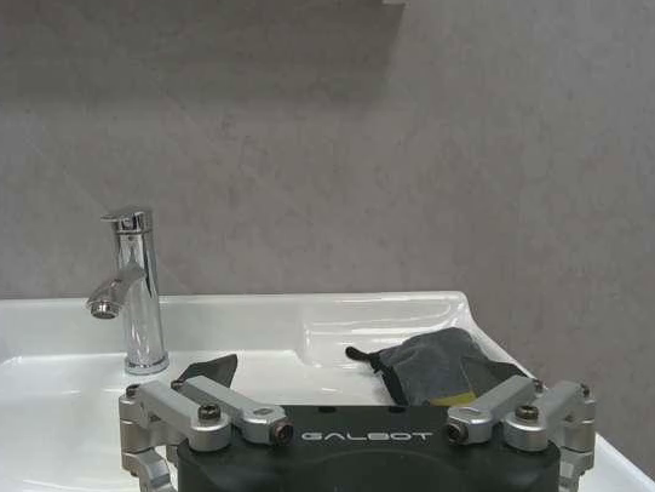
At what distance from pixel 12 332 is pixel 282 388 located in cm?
34.2

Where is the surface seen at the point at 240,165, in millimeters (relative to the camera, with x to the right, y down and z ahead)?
(-109, -101, 592)

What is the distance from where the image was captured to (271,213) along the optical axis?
60.6 cm

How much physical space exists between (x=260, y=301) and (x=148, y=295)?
13.8 centimetres

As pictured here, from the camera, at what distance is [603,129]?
0.627 m

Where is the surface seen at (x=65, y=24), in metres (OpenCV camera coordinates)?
(-0.304, -0.257, 0.548)

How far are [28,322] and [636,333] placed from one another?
0.826 meters

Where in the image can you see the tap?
(132, 289)

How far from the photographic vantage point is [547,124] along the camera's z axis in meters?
0.619

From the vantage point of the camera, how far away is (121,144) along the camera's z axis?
1.888 feet

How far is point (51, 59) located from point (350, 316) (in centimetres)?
47.2

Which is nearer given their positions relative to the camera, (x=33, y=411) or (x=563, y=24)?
(x=33, y=411)

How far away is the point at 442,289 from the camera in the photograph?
645 millimetres

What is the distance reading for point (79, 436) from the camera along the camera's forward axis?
0.495m

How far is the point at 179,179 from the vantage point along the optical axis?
23.18 inches

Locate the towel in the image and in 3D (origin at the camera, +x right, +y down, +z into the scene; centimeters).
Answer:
(437, 367), at (10.6, 11.7, 45.2)

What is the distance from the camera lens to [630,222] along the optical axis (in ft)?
2.140
